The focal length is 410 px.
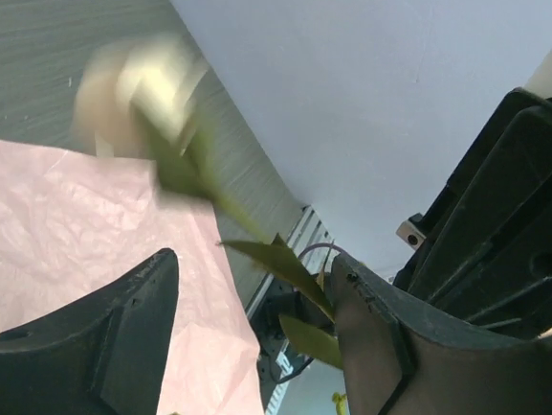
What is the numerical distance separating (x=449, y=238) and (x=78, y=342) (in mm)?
138

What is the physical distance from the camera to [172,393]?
0.461 m

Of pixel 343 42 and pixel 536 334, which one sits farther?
pixel 343 42

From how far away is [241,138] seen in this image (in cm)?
79.1

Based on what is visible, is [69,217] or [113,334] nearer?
[113,334]

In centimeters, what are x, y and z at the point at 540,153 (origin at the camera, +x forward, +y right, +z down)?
(14.9, 9.4, -1.9)

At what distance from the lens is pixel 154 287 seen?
11.2 cm

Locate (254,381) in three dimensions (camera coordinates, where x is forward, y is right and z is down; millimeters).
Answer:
(569, -30, 240)

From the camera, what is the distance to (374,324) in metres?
0.090

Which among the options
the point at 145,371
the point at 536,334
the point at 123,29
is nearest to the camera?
the point at 145,371

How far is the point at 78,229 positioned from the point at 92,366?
0.417m

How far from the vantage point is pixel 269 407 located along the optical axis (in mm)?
588

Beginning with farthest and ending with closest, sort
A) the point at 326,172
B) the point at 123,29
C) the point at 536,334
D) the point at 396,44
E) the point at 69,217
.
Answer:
the point at 326,172 → the point at 396,44 → the point at 123,29 → the point at 69,217 → the point at 536,334

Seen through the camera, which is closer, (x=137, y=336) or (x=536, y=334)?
(x=137, y=336)

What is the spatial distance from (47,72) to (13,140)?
4.45 inches

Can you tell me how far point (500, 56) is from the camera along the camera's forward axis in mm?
655

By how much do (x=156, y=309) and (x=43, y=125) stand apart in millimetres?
432

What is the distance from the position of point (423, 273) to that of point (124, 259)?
1.295 ft

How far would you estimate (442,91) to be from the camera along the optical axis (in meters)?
0.705

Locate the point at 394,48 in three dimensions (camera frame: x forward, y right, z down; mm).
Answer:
(698, 198, -266)

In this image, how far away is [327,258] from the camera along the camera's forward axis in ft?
2.834

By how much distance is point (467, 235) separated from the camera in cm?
15.9

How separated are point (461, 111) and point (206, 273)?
504 mm
